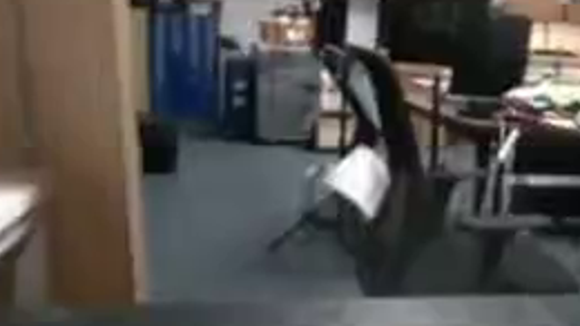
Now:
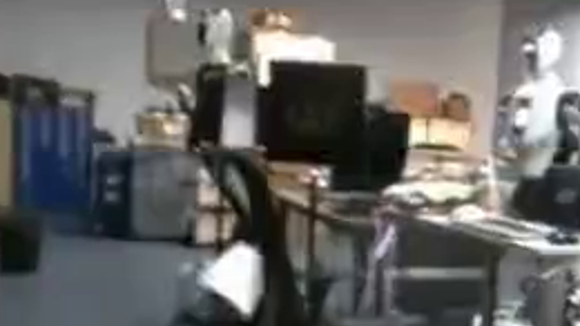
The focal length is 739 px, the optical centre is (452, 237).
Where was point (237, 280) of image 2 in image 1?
[359, 182]
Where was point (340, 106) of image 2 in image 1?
[465, 5]
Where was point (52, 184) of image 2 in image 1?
[183, 90]
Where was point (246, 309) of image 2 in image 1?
[368, 210]
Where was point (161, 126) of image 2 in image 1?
[284, 31]
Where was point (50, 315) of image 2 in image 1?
[188, 213]
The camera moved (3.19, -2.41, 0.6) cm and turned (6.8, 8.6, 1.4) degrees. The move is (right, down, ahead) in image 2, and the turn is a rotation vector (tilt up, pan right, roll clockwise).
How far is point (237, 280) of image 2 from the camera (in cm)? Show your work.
Match in image 1: (359, 182)
Lens distortion: small
Corrected for the turn = (359, 182) rotated by (-6.8, -8.6, -1.4) degrees = (243, 273)
Disparity in y = 273 - 280 = -7 px, too small to triangulate
Depth: about 340.5 cm
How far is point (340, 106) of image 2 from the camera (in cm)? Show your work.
Match in image 1: (465, 5)
Lens distortion: small
Corrected for the turn = (465, 5) rotated by (-6.8, -8.6, -1.4) degrees = (350, 98)
Disparity in x = 350 - 340 = 10 px
Pixels from centre = 350 - 452 = -102 px
Depth = (focal length * move right - pixels from centre * move ahead) / disparity = (739 * 3.19 - (-102) * 0.6) / 10 = (2357.41 - (-61.2)) / 10 = 2418.61 / 10 = 241.9 cm
